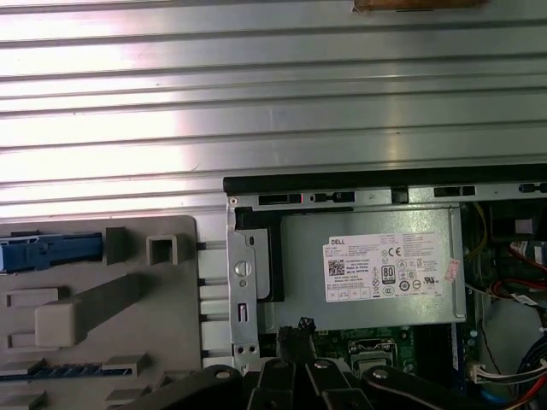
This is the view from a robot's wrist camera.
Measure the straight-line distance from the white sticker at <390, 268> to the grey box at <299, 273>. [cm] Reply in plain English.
Straight line: 5.9 cm.
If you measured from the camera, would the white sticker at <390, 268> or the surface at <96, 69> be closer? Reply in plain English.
the white sticker at <390, 268>
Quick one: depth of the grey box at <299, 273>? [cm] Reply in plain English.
It's 21.8 cm away.
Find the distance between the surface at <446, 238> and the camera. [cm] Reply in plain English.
About 22.1 cm.
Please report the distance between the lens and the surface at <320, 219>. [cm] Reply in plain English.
The surface at <320, 219> sits about 21.9 cm away.
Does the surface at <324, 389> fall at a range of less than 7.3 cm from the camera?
no
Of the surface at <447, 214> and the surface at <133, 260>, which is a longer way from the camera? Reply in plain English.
I think the surface at <133, 260>.
